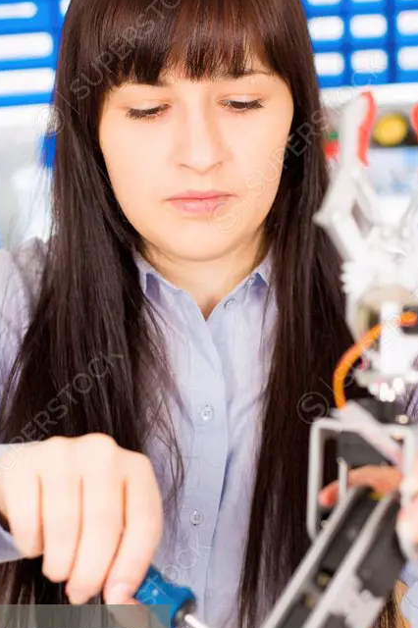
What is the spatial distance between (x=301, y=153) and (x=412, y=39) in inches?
52.8

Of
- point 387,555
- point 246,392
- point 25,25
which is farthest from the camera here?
point 25,25

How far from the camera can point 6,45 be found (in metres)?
2.22

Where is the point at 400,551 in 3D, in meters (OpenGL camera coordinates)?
(0.09, -0.11, -0.47)

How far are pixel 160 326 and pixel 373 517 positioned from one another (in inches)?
22.6

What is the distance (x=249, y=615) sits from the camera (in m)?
0.95

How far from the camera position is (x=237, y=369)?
3.41ft

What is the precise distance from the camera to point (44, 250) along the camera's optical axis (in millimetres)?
1092

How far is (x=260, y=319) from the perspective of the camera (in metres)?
1.05

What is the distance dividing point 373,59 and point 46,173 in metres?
1.14

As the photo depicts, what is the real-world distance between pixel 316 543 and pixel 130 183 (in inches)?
19.2

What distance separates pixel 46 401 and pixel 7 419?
0.05m

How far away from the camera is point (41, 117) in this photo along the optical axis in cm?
219

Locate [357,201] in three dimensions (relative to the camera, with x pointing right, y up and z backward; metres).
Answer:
(0.07, 0.05, -0.49)

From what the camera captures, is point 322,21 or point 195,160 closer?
point 195,160

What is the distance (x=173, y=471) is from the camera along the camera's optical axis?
38.8 inches

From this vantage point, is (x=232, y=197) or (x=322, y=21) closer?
(x=232, y=197)

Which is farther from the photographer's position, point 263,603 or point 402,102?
point 402,102

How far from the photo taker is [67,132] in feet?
3.25

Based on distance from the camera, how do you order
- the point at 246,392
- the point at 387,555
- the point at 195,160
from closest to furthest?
the point at 387,555
the point at 195,160
the point at 246,392

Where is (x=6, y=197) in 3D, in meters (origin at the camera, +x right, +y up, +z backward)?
(-0.48, 0.27, -2.49)

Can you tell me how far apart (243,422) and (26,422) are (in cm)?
21

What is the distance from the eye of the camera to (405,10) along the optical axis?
2229 mm
